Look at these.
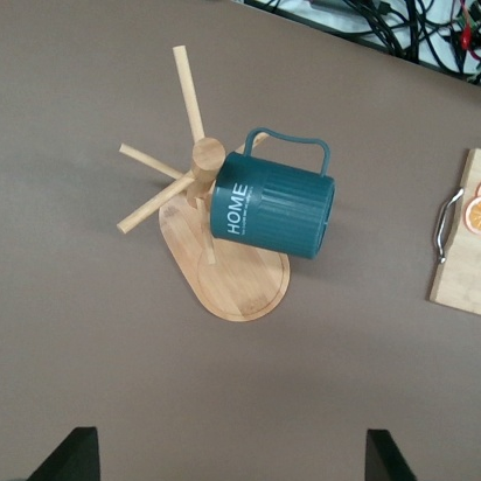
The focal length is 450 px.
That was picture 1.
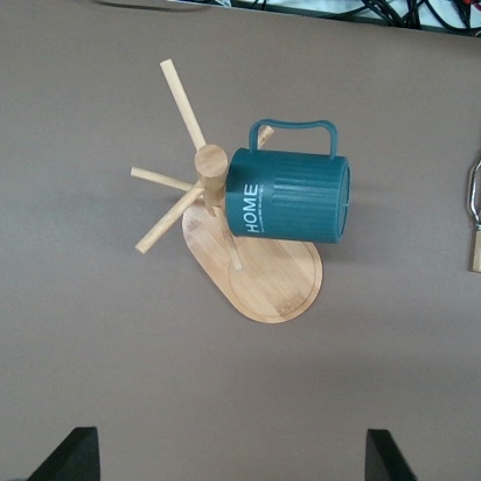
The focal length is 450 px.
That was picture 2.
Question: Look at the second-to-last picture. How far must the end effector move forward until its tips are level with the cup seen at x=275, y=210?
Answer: 231 millimetres

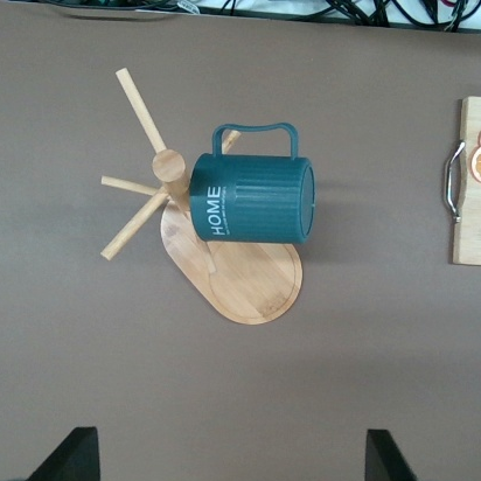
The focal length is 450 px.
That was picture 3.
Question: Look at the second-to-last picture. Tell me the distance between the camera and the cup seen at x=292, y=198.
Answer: 375 millimetres

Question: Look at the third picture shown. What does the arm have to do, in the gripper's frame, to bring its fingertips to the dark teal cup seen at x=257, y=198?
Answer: 7 millimetres right, then 115 millimetres up, then 226 millimetres forward

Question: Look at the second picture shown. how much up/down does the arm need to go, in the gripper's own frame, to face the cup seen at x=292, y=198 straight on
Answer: 115 millimetres up

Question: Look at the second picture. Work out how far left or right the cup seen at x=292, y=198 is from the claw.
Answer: 36 millimetres right

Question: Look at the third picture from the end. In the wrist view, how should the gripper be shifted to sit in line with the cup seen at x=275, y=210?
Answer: 22 millimetres right, then 106 millimetres up

